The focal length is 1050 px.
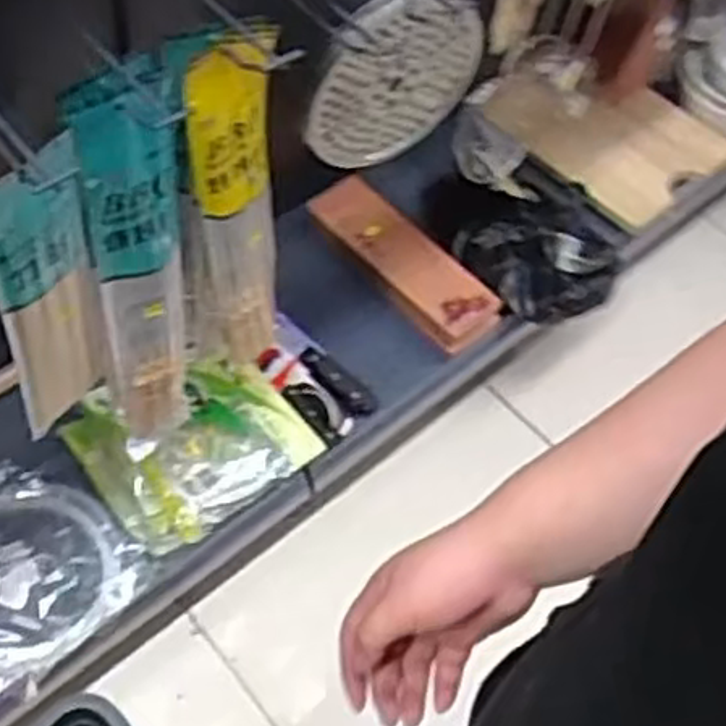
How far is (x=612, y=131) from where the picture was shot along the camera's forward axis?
1898 millimetres

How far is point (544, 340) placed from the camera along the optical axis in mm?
1833

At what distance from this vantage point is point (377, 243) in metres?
1.66

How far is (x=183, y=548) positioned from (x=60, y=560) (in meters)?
0.16

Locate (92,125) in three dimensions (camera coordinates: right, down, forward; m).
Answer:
(-0.223, -0.196, 0.844)

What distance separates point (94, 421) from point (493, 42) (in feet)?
2.41

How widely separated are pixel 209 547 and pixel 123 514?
0.12 metres

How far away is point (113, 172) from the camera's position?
0.90 metres

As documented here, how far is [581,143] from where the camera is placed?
188.0 centimetres

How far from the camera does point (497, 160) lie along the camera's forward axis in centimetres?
152.3

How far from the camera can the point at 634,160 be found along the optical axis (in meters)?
1.90

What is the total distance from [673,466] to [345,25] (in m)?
0.59

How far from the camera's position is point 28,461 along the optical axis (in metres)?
1.44

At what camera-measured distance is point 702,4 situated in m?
1.65

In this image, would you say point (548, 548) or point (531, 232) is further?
point (531, 232)

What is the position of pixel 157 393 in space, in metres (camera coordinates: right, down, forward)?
(-0.226, 0.032, 1.156)

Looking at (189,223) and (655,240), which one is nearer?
(189,223)

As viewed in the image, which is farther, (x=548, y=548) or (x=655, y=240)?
(x=655, y=240)

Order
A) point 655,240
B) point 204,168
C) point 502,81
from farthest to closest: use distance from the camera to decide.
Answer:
point 655,240
point 502,81
point 204,168

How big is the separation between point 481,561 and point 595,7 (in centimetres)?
93.9

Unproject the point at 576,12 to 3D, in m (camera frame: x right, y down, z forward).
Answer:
(0.282, -0.463, 1.349)

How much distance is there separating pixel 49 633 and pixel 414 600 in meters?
0.84

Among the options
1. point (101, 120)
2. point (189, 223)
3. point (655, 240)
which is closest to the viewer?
point (101, 120)
